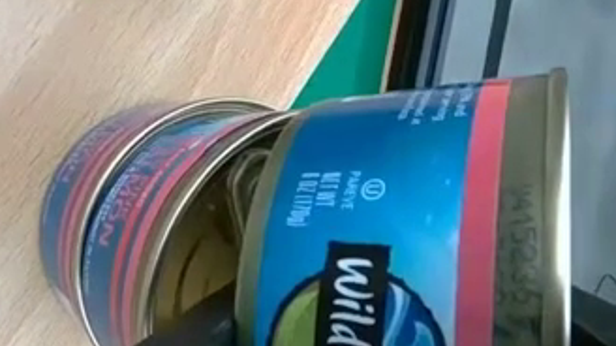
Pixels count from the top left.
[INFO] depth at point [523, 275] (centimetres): 7
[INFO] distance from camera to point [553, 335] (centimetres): 7
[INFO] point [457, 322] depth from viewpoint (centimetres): 7
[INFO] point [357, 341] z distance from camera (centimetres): 8
